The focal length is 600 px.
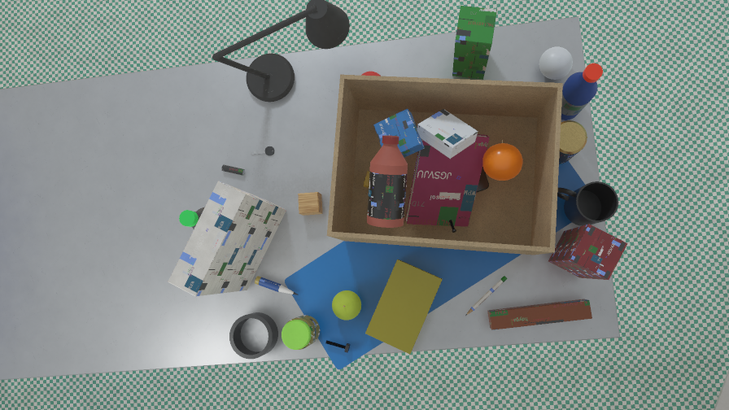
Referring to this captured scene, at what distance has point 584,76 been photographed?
3.466 feet

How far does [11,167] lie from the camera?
1414 mm

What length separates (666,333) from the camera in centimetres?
204.5

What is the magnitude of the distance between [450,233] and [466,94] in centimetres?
29.8

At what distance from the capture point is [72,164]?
1396 millimetres

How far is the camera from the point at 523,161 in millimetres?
1271

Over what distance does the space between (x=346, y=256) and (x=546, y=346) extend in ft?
3.622

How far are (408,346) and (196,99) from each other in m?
0.729

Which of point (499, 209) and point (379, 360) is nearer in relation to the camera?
point (499, 209)

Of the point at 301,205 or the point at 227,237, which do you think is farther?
the point at 301,205

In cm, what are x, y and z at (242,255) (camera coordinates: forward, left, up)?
(117.4, 24.0, -9.9)

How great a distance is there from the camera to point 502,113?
4.152 ft

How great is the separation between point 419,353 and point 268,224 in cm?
108.6

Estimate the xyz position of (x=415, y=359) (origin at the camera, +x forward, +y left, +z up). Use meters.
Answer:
(2.135, -0.181, -0.549)

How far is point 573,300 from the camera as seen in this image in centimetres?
122.4

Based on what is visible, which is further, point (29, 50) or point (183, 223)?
point (29, 50)

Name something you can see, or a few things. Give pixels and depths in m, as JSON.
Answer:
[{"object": "box", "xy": [402, 130], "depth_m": 1.120}, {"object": "bottle", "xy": [579, 90], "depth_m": 1.108}, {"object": "book", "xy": [445, 185], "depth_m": 1.205}]

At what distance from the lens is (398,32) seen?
7.436ft
